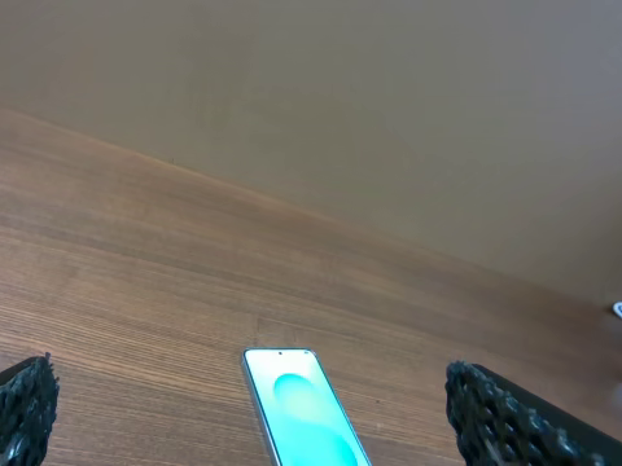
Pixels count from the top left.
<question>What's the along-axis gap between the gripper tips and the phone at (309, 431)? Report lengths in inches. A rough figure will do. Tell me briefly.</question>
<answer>5 inches forward.</answer>
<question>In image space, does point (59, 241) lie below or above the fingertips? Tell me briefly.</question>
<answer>In the picture, point (59, 241) is above the fingertips.</answer>
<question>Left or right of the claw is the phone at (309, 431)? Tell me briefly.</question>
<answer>From what I can see, right.</answer>
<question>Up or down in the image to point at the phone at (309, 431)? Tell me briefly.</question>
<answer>Down from the camera's view.</answer>
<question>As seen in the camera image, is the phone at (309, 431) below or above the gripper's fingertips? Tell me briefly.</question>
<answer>In the camera image, the phone at (309, 431) is below the gripper's fingertips.</answer>
